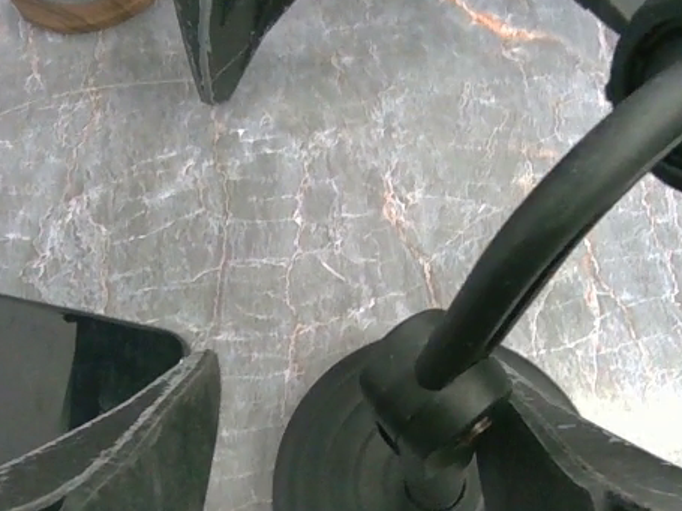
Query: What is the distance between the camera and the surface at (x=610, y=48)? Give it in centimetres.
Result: 29.9
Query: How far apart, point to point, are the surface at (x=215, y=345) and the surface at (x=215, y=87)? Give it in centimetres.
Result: 10.1
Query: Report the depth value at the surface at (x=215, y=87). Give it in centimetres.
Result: 21.7
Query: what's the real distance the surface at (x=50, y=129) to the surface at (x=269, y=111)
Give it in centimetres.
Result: 10.8
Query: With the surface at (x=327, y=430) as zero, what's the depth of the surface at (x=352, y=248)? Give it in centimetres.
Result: 4.7
